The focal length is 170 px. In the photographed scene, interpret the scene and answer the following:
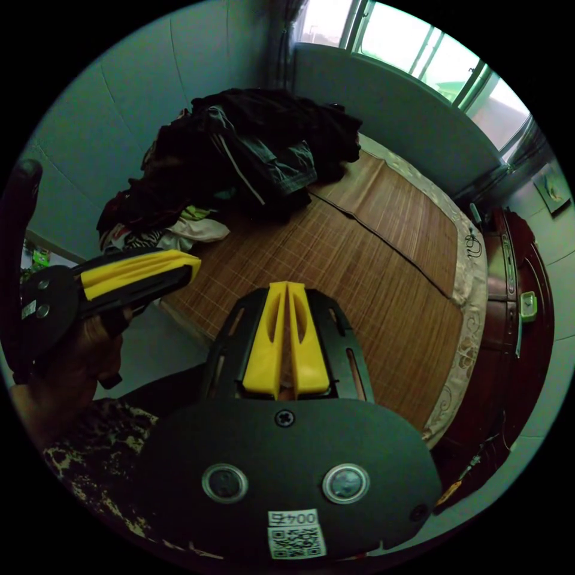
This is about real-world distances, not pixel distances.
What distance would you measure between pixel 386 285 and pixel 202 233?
3.212 ft

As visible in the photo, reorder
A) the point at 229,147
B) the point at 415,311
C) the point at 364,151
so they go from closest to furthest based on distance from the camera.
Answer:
the point at 229,147, the point at 415,311, the point at 364,151

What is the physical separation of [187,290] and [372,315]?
0.93 metres

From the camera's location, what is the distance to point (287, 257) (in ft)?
2.64

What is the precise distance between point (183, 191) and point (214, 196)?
157mm

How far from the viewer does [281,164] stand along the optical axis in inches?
26.64

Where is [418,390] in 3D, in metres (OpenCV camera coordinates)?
(0.780, 0.602, 0.718)

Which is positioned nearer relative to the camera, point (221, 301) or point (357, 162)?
point (221, 301)

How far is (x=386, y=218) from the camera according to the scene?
0.91 metres

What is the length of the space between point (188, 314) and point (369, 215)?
1142 mm

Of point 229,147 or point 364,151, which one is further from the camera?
point 364,151

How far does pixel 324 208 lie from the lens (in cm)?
87.8

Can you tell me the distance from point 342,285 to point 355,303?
11.2 centimetres

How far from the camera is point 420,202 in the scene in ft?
3.26

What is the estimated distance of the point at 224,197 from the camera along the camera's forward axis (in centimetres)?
73.3

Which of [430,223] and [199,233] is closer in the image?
[199,233]

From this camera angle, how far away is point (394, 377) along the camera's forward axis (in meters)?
0.72

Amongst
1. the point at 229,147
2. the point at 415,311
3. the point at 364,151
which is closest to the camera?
the point at 229,147

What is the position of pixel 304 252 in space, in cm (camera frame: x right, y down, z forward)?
(7.7, -19.0, 81.5)

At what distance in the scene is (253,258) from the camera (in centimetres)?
79.2

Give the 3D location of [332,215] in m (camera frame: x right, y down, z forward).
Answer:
(0.246, -0.425, 0.872)

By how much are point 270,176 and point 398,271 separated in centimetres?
84.3

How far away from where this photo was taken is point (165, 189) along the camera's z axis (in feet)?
1.88
